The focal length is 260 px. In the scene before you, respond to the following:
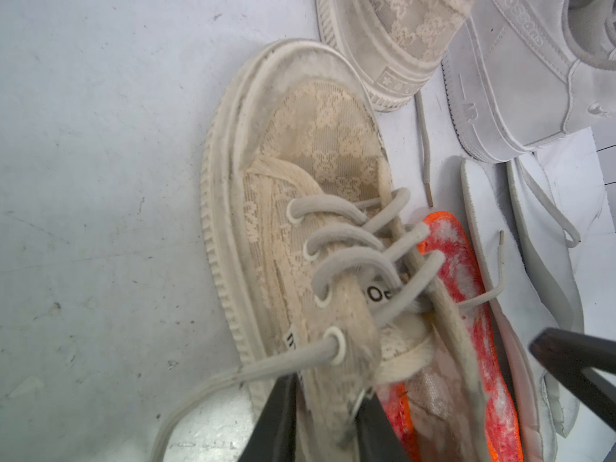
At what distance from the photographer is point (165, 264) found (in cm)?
12.1

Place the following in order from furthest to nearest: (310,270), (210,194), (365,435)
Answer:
(210,194) > (310,270) > (365,435)

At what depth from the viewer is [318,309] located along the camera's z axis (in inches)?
3.23

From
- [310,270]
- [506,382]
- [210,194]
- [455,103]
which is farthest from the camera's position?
[455,103]

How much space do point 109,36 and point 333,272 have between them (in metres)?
0.146

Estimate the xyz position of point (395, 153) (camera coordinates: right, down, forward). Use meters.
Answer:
(0.069, -0.057, 0.201)

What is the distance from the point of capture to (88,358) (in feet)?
0.345

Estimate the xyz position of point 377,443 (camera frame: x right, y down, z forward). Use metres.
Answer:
(0.016, 0.046, 0.060)

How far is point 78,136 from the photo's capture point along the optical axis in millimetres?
113

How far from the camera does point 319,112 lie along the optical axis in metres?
0.125

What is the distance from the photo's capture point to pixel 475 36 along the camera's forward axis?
0.221 metres

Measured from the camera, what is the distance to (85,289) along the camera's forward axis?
4.23 inches

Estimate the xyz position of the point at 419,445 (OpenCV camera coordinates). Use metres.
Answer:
(0.051, 0.092, 0.117)

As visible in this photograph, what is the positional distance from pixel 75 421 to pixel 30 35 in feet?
0.482

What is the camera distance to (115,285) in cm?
11.2

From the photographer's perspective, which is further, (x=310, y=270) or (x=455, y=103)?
(x=455, y=103)

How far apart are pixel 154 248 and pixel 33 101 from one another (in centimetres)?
7.2

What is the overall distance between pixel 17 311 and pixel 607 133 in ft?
2.480

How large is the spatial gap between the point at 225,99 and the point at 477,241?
205mm

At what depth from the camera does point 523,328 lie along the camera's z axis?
0.642 feet

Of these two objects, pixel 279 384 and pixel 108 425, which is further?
pixel 108 425

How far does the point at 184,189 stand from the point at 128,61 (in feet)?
0.203

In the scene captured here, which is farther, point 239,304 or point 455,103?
point 455,103
